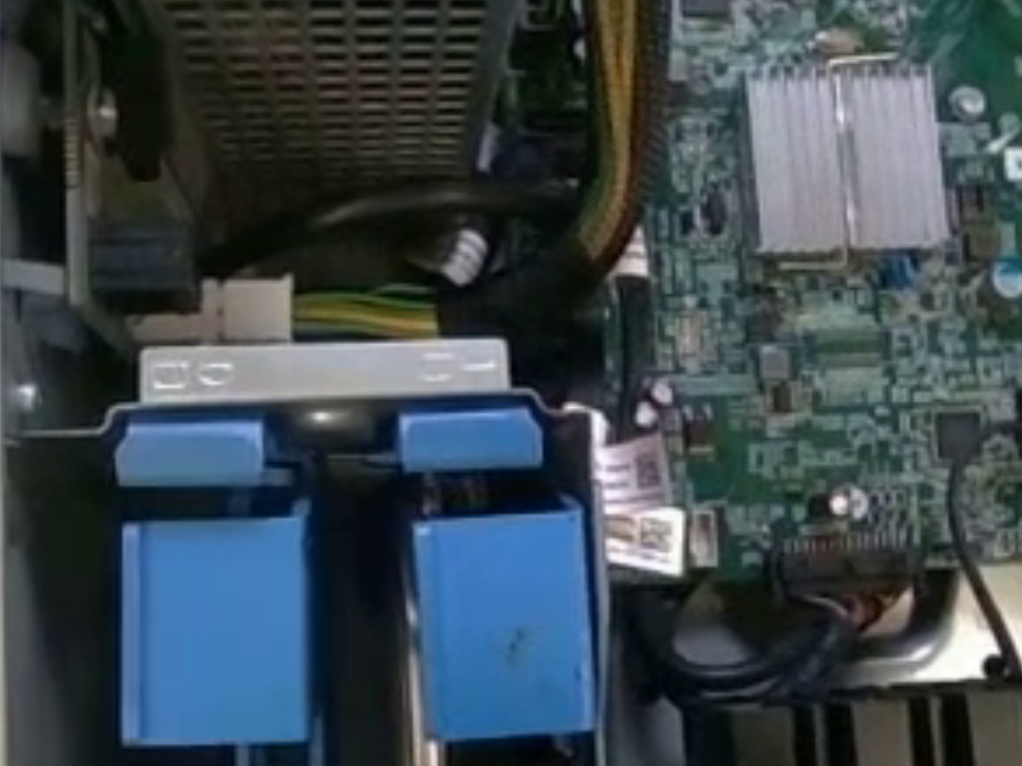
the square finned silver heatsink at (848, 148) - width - 4.3 centimeters
